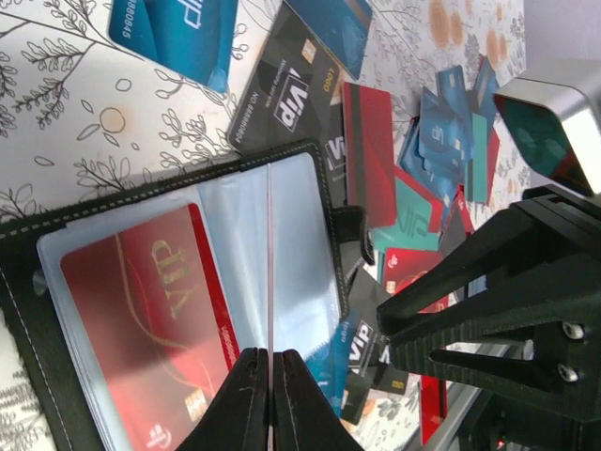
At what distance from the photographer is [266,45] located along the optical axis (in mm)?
193

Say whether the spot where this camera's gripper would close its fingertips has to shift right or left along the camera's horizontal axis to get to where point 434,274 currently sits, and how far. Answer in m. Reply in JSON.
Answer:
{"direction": "right", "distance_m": 0.065}

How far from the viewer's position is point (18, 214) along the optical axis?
114mm

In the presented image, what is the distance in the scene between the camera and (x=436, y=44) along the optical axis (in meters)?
0.346

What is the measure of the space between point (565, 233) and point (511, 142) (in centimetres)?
40.0

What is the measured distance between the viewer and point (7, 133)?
0.366ft

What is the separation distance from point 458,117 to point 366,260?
0.649ft

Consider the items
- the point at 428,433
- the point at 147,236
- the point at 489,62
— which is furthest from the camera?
the point at 489,62

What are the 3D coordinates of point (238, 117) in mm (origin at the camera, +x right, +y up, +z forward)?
(-28, 48, 180)

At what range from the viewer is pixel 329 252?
0.220 m

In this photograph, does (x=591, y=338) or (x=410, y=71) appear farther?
(x=410, y=71)

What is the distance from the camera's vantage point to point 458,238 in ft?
1.264

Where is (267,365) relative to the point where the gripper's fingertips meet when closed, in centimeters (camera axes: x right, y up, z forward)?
(0.0, 0.5, -1.0)

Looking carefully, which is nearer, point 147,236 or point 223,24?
point 147,236

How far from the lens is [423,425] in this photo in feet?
1.109

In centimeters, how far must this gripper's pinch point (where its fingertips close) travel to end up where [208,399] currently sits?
7.9

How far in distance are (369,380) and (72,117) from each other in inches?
8.92

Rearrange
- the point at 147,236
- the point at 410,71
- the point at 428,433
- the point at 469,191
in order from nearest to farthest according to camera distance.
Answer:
1. the point at 147,236
2. the point at 410,71
3. the point at 428,433
4. the point at 469,191

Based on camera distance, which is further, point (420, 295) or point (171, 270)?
point (420, 295)

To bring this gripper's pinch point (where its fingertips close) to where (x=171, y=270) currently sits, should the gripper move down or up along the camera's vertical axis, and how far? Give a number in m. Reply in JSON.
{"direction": "up", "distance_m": 0.018}

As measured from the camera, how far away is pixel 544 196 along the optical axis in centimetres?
19.8

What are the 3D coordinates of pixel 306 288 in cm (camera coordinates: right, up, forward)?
(0.2, -3.1, 20.1)

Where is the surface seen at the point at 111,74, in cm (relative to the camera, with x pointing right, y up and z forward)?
(-6.6, 5.3, 13.6)

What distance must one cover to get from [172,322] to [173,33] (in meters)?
0.111

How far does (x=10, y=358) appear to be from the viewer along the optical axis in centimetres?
11.3

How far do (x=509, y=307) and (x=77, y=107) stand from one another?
0.167 meters

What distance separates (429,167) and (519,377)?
0.189 m
